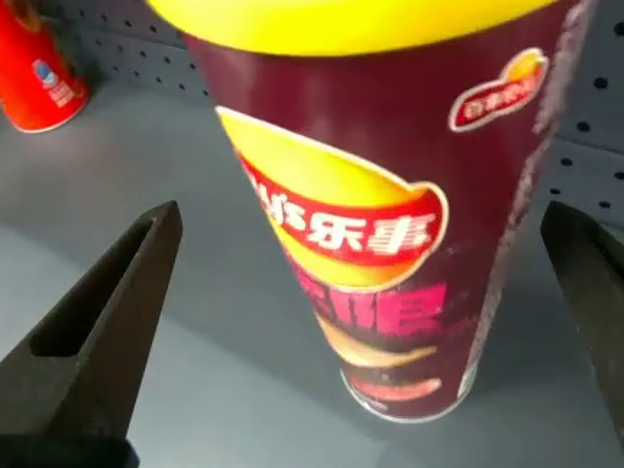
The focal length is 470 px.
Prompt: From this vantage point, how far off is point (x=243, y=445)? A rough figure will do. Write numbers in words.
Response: Twenty-three centimetres.

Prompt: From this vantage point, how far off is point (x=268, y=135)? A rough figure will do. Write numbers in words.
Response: Seven centimetres.

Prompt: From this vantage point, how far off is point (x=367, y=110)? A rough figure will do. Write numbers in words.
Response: Six centimetres.

